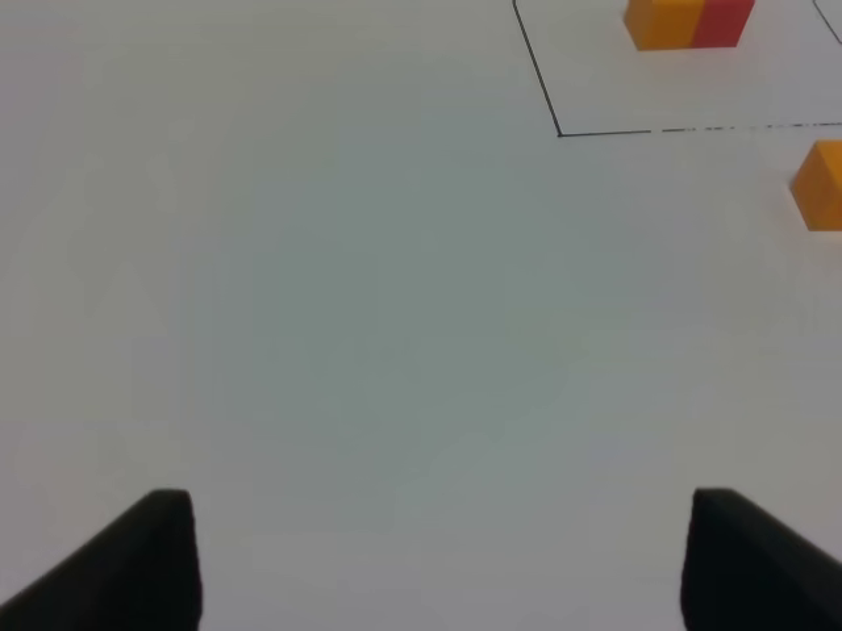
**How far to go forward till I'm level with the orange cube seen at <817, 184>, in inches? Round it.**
15in.

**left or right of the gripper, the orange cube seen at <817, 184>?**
Right.

